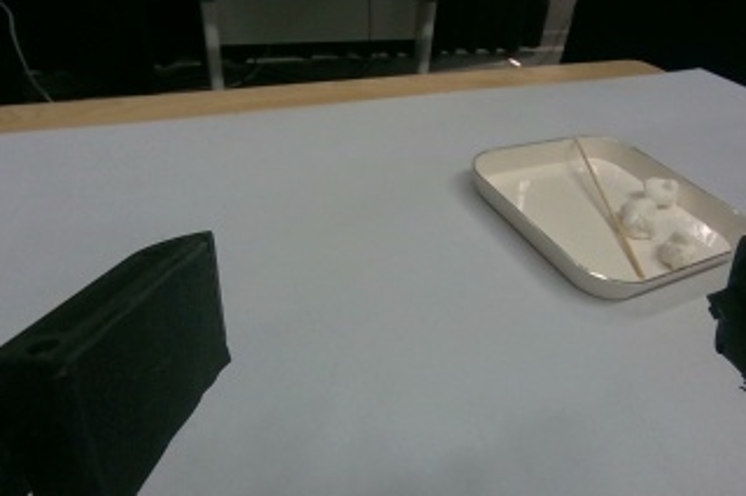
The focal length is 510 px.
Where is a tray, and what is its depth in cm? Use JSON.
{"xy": [604, 287], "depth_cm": 27.0}
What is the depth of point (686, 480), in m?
0.20
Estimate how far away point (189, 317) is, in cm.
7.6
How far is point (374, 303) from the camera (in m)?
0.26
